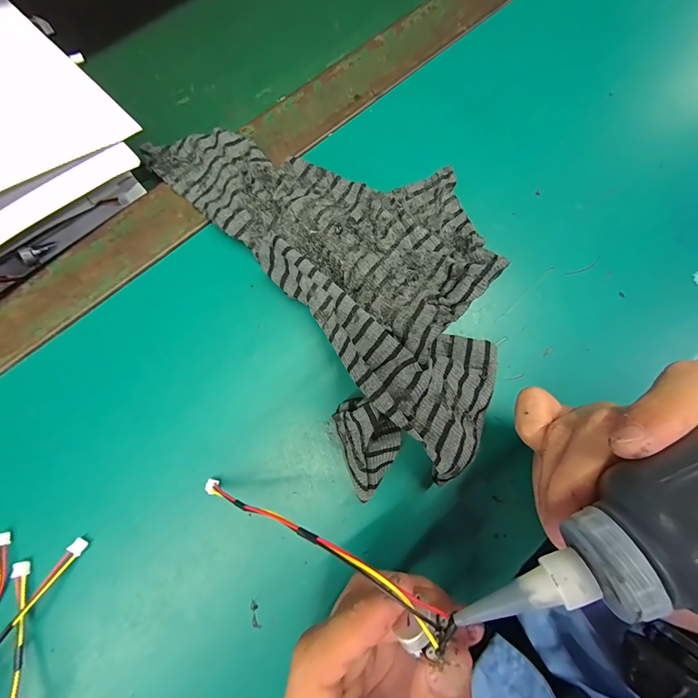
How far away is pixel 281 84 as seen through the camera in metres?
0.281

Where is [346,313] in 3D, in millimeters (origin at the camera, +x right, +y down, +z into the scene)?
(-1, -21, 193)

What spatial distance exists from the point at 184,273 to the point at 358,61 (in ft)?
0.739

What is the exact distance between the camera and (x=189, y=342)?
22.4 cm

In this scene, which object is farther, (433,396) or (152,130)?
(152,130)

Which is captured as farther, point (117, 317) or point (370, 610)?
point (117, 317)

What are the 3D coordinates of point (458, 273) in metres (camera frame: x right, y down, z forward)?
(0.068, -0.047, 0.204)

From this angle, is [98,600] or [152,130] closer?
[98,600]

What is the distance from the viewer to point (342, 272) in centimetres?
21.6

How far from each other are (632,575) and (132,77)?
42.3 cm

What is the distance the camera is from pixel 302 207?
0.225 metres

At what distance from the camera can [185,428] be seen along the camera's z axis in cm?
21.0

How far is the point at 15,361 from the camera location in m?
0.209

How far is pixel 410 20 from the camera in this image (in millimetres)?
283

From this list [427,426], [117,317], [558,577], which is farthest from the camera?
[117,317]

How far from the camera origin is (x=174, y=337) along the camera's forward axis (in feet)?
0.734

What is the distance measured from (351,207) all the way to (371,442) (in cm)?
15.7

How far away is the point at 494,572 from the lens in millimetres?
193

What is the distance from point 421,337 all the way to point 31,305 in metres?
0.255

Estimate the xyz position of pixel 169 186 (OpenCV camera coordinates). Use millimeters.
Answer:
(-130, -118, 239)

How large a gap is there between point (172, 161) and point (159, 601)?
288 millimetres

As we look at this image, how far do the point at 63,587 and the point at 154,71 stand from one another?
37.7cm

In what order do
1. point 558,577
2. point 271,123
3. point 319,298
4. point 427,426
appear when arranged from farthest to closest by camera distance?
point 271,123, point 319,298, point 427,426, point 558,577
